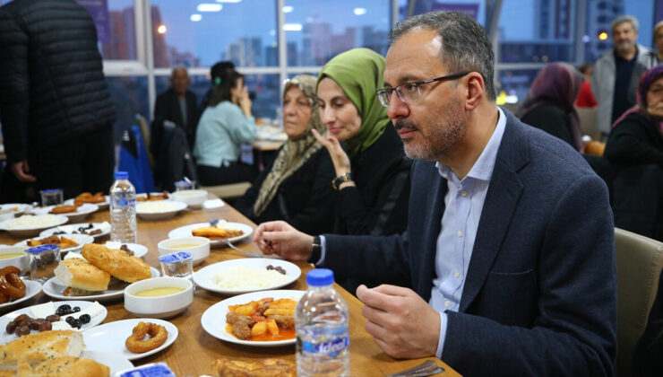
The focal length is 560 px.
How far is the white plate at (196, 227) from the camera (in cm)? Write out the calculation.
Edges: (168, 237), (252, 228)
True size ≈ 31.5 cm
Size in pixels = √((252 − 168)² + (237 − 228)²) = 84 px
Depth = focal length × true size / size in pixels = 560 × 31.5 / 84 = 210.0 cm
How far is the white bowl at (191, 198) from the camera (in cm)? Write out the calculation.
Edges: (169, 198), (208, 198)
True size ≈ 17.7 cm
Size in pixels = 208 − 169 = 39 px
Depth = focal length × true size / size in pixels = 560 × 17.7 / 39 = 254.2 cm
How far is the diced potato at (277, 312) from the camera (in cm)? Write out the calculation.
Edges: (263, 312), (294, 311)
True size ≈ 6.6 cm
Size in pixels = √((294 − 263)² + (312 − 311)²) = 31 px
Depth = focal length × true size / size in pixels = 560 × 6.6 / 31 = 119.2 cm
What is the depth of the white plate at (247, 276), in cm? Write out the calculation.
Edges: (195, 283), (300, 268)
True size ≈ 29.4 cm
Size in pixels = √((300 − 195)² + (283 − 268)²) = 106 px
Depth = focal length × true size / size in pixels = 560 × 29.4 / 106 = 155.3 cm
